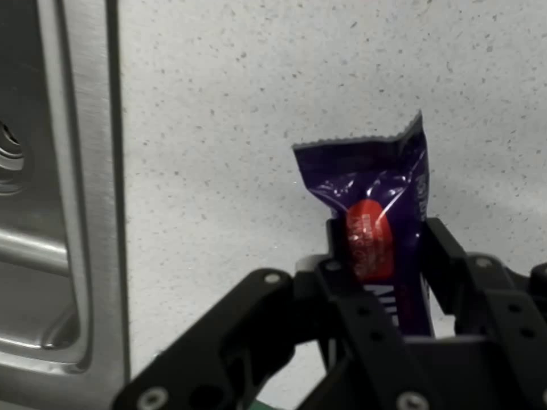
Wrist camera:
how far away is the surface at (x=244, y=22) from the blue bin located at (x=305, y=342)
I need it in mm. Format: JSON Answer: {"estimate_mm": null}
Locate the purple packet with one point. Format: JSON Answer: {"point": [362, 165]}
